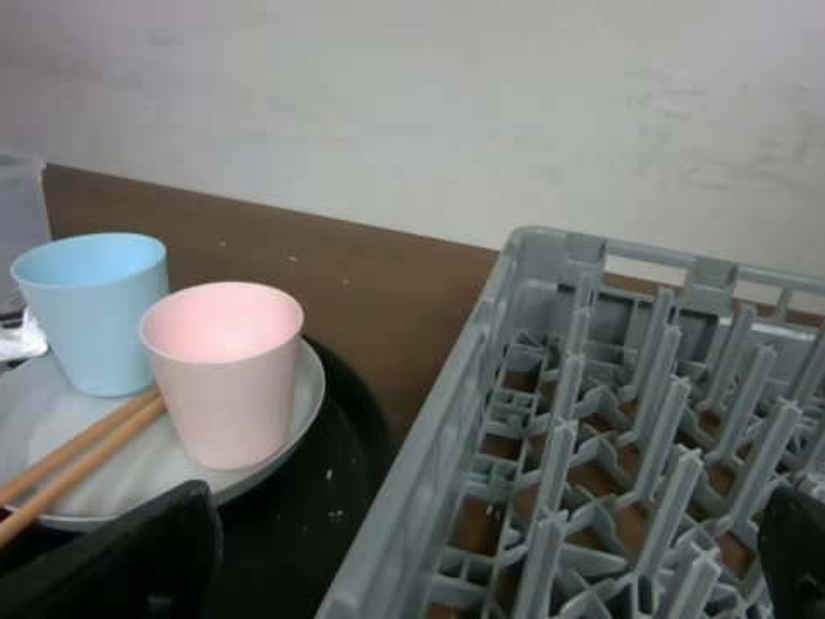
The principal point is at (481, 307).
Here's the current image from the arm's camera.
Give the light blue cup's location relative to the fingertip point as (x, y, z) in m; axes follow the camera with x right, y down, z forward.
-0.236, -0.063, 0.258

